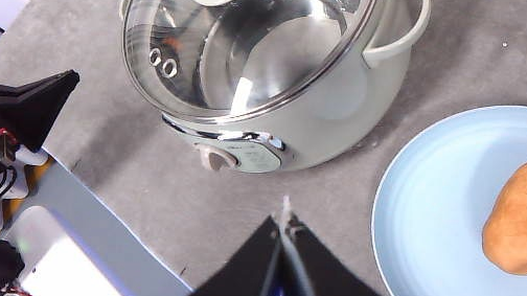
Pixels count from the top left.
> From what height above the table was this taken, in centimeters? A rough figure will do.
Approximately 41 centimetres.
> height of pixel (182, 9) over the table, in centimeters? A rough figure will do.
Approximately 11 centimetres.
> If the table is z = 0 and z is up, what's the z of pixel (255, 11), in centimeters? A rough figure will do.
Approximately 4 centimetres.
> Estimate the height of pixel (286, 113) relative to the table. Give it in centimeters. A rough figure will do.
Approximately 12 centimetres.
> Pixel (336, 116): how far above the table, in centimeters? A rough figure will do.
Approximately 8 centimetres.
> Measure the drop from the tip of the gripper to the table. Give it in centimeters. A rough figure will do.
Approximately 29 centimetres.
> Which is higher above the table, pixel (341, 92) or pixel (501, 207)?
Pixel (341, 92).
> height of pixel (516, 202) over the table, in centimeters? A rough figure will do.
Approximately 6 centimetres.
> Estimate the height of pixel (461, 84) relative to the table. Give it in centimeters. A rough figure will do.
Approximately 0 centimetres.
